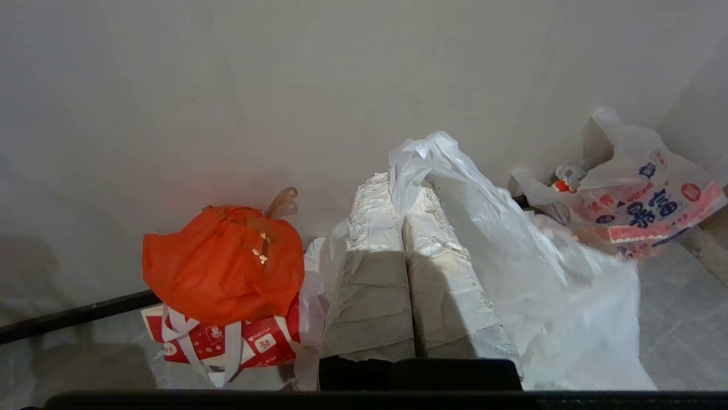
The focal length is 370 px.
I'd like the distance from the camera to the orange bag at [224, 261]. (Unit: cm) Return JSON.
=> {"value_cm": 55.0}
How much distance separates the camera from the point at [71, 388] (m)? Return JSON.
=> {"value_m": 0.716}
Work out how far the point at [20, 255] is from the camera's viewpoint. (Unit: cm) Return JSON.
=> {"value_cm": 63.5}
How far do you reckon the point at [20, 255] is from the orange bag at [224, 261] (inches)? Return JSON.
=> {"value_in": 15.6}
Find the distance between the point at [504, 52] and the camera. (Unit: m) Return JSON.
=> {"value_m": 0.611}
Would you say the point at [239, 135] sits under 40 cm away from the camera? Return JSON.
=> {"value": false}
